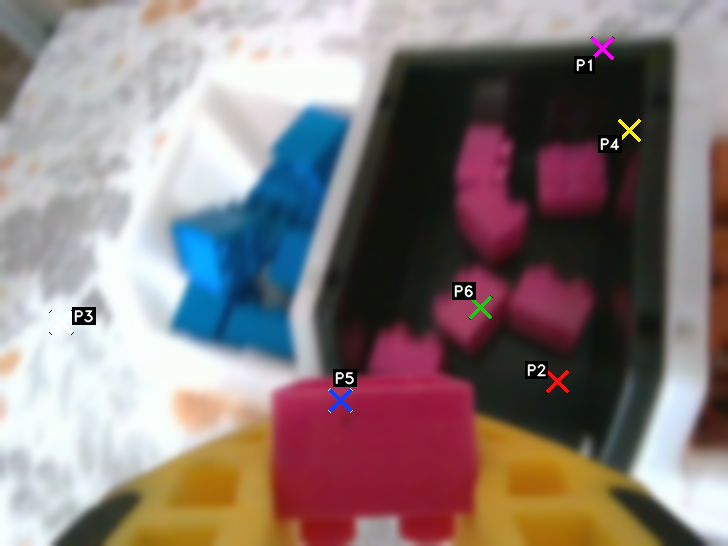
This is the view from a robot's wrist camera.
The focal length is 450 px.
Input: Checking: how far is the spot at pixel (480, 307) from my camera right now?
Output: Around 20.3 cm
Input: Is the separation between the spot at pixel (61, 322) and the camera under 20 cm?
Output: No
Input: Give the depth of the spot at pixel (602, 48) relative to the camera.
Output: Around 18.3 cm
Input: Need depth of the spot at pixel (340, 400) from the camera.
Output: Around 6.6 cm
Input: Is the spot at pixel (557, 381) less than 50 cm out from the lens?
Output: Yes
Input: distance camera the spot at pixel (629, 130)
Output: Around 18.9 cm
